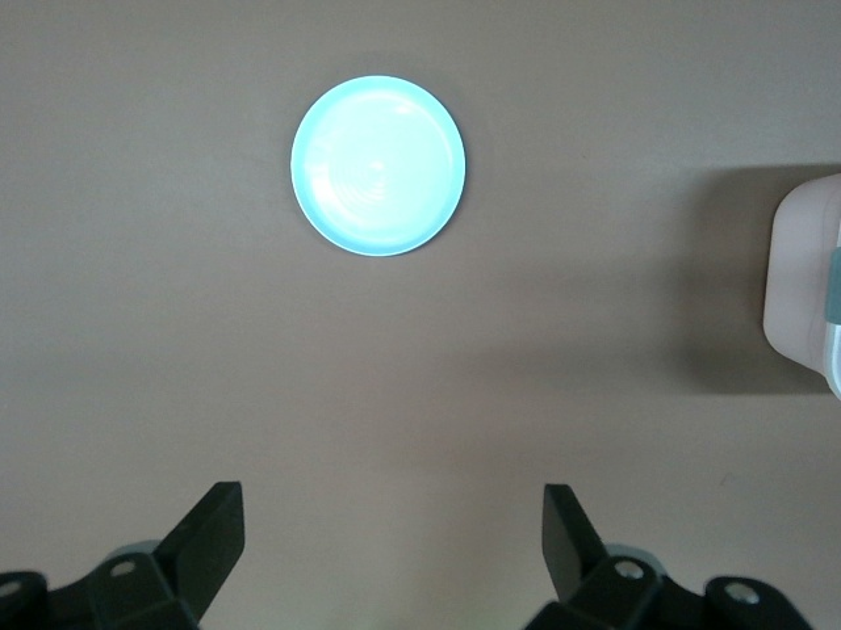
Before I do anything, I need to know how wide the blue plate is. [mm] About 186 mm.
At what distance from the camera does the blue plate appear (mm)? About 550 mm.
